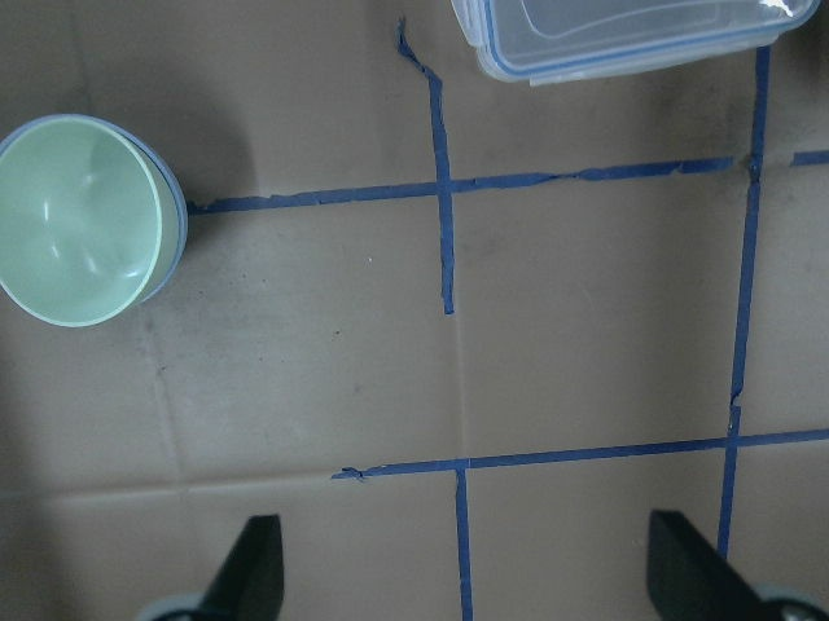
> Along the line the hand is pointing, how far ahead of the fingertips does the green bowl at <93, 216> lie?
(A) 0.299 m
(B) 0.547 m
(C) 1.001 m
(A)
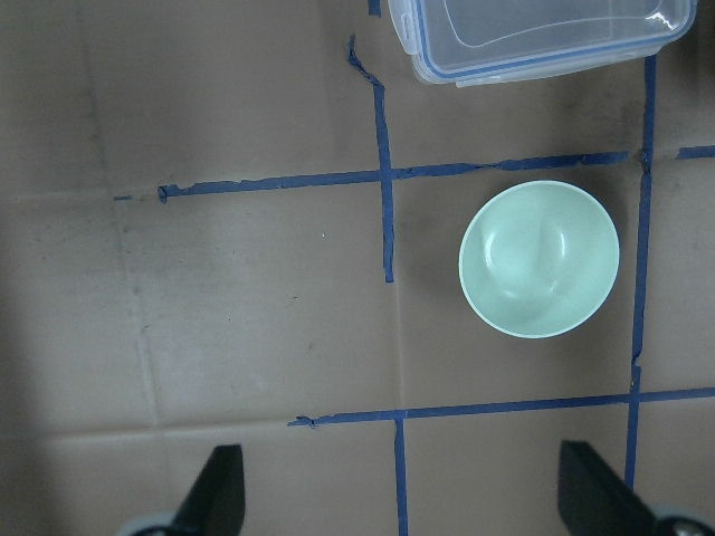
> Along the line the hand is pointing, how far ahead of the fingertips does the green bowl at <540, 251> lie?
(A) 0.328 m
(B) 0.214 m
(A)
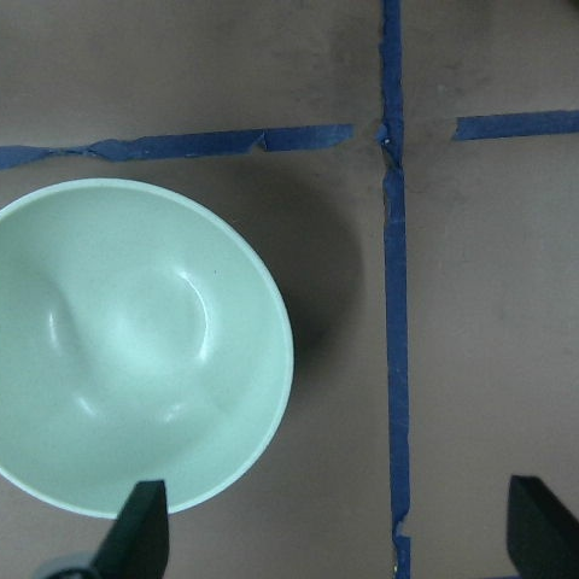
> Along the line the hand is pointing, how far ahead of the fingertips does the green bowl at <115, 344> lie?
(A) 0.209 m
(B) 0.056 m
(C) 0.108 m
(C)
